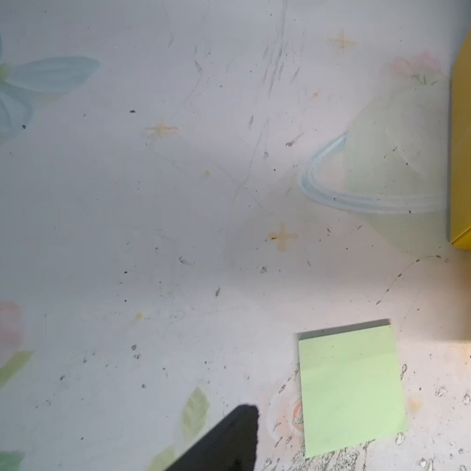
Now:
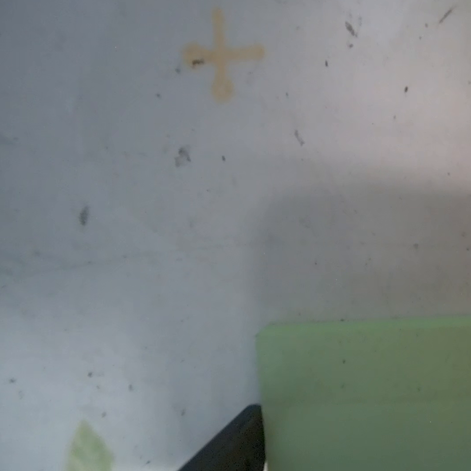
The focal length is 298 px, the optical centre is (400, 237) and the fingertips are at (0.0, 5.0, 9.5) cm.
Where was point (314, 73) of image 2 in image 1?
[315, 243]
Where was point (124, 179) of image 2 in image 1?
[238, 278]
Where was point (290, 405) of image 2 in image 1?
[311, 367]
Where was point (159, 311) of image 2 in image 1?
[244, 330]
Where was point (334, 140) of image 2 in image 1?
[321, 264]
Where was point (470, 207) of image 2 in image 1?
[369, 286]
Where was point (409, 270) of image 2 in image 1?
[348, 309]
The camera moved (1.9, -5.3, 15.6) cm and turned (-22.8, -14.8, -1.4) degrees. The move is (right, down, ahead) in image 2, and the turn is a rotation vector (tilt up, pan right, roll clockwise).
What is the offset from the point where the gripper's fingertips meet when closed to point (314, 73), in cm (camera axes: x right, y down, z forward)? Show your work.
Same point in image 1: (315, 243)
Lens distortion: small
Corrected for the turn = (315, 243) rotated by (22.8, 14.8, 1.4) degrees = (393, 119)
Disparity in x = 393 − 314 = 79 px
Pixels from centre = 393 − 400 = -7 px
Depth = (focal length × move right − pixels from centre × move ahead) / disparity = (298 × 1.9 − (-7) × 15.6) / 79 = (566.2 − (-109.2)) / 79 = 675.4 / 79 = 8.5 cm
Right of the camera ≈ -2.5 cm
Down from the camera ≈ -4.4 cm
From the fingertips = (right, down, depth) − fingertips = (-2.5, -4.4, 8.5) − (0.0, 5.0, 9.5) = (-2.5, -9.4, -1.0) cm
Between the fingers? no
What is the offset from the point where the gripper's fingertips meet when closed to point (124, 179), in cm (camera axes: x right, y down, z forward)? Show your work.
Same point in image 1: (238, 278)
Lens distortion: small
Corrected for the turn = (238, 278) rotated by (22.8, 14.8, 1.4) degrees = (326, 156)
Disparity in x = 326 − 124 = 202 px
Pixels from centre = 326 − 400 = -74 px
Depth = (focal length × move right − pixels from centre × move ahead) / disparity = (298 × 1.9 − (-74) × 15.6) / 202 = (566.2 − (-1154.4)) / 202 = 1720.6 / 202 = 8.5 cm
Right of the camera = (x − centre x) × depth / focal length = (124 − 400) × 8.5 / 298 = -7.9 cm
Down from the camera = (y − centre y) × depth / focal length = (179 − 237) × 8.5 / 298 = -1.7 cm
From the fingertips = (right, down, depth) − fingertips = (-7.9, -1.7, 8.5) − (0.0, 5.0, 9.5) = (-7.9, -6.7, -1.0) cm
Between the fingers? no
